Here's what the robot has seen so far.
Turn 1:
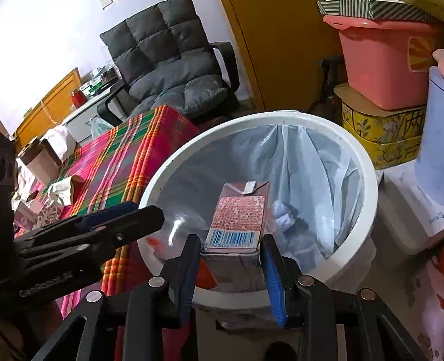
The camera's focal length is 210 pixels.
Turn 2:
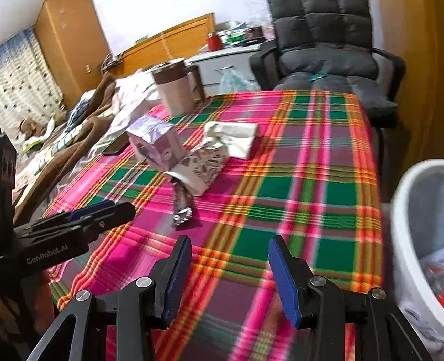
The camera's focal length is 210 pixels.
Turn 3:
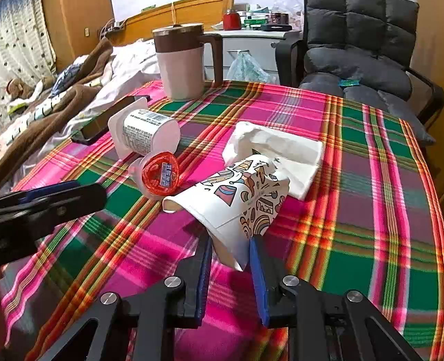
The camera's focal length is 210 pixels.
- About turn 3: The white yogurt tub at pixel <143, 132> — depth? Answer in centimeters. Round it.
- ~22 centimetres.
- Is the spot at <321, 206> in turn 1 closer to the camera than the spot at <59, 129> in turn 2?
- Yes.
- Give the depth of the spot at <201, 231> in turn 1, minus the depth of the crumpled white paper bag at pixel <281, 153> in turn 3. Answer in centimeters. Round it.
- 8 centimetres.
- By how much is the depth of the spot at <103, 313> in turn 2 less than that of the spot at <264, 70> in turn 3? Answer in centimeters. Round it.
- 72 centimetres.
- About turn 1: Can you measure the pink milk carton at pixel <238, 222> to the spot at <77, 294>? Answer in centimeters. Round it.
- ~20 centimetres.
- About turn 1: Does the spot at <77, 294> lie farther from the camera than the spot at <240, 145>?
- No.
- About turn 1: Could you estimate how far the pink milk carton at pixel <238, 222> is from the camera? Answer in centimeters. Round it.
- ~13 centimetres.
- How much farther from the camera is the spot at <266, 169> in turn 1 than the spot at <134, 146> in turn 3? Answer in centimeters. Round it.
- 7 centimetres.
